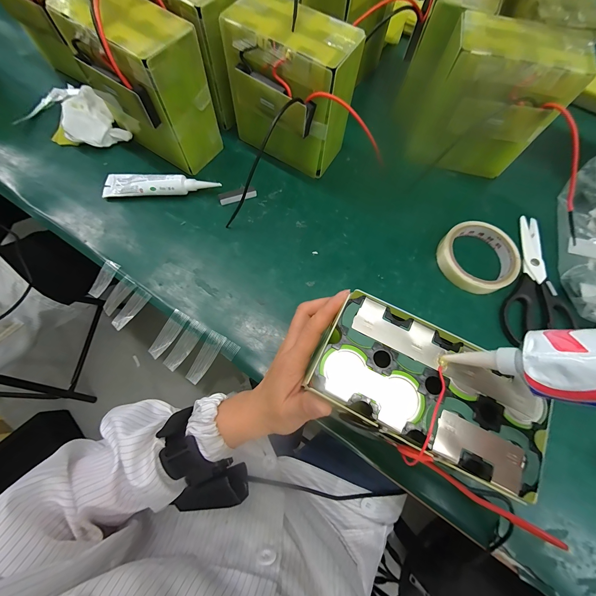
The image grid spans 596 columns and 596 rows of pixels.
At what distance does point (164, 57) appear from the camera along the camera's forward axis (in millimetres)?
267

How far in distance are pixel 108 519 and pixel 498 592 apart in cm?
62.4

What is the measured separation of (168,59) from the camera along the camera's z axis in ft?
0.89

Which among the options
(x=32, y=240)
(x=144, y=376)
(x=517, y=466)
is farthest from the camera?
(x=144, y=376)

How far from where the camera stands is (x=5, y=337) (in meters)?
0.54

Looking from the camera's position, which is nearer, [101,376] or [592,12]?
[592,12]

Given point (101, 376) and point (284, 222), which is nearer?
point (284, 222)

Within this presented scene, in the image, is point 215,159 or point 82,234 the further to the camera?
point 215,159

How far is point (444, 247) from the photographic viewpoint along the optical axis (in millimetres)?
347

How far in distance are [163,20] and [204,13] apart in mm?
52

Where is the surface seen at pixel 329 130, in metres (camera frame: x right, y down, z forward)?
(0.039, -0.207, 0.331)

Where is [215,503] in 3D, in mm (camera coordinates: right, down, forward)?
(-80, 198, 258)

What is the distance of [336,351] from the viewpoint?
0.17 meters

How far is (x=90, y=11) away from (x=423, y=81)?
0.39 m

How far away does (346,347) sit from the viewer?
17.1 centimetres

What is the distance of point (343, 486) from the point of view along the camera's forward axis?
1.235 feet

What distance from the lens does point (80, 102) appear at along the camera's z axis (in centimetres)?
37.2

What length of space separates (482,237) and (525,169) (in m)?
0.15

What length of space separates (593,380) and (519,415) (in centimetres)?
7.1

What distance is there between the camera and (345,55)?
0.27 meters

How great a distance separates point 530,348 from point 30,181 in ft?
1.87

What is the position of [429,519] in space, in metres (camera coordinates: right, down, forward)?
(0.256, 0.433, 0.523)

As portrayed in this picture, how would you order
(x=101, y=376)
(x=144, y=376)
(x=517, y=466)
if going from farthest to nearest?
(x=144, y=376)
(x=101, y=376)
(x=517, y=466)
